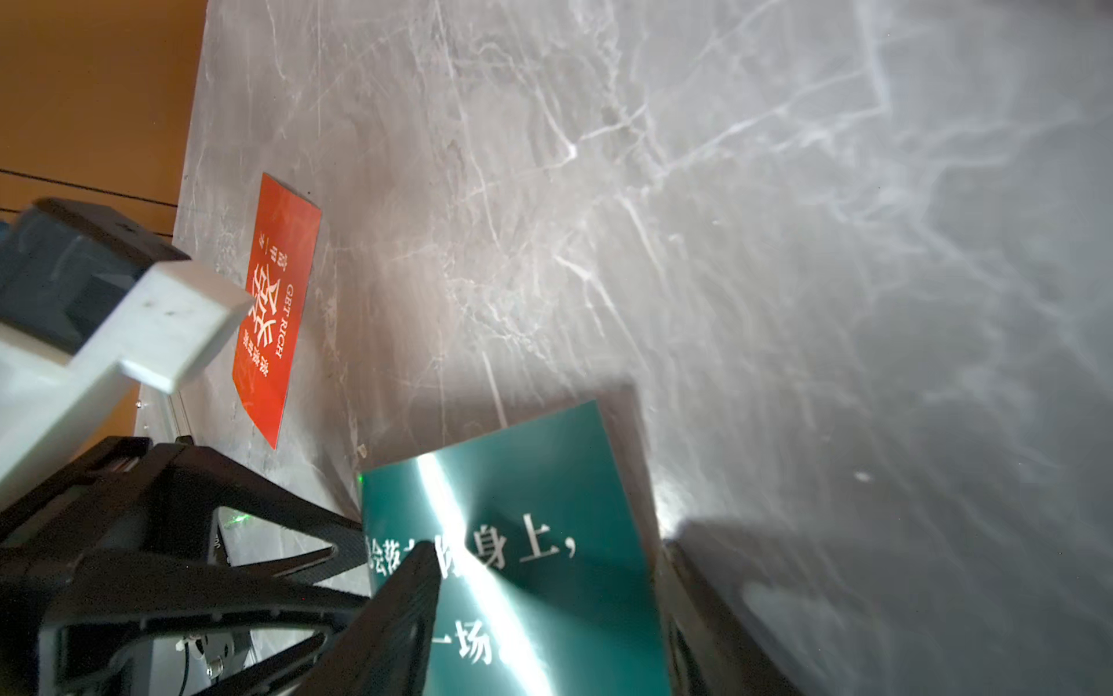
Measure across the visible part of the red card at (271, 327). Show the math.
Physical span ≈ 14.2 cm
Opposite edges: (256, 425), (292, 192)
Span in the image = √((292 - 256)² + (425 - 192)²) = 236 px
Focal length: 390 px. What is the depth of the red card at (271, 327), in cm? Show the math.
Depth = focal length · physical span / span in the image = 390 · 14.2 / 236 = 23.5 cm
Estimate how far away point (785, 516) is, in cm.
8.3
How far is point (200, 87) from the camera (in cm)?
35.0
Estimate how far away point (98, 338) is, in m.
0.10
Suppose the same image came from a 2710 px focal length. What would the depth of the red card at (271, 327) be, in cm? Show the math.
Depth = focal length · physical span / span in the image = 2710 · 14.2 / 236 = 163.1 cm
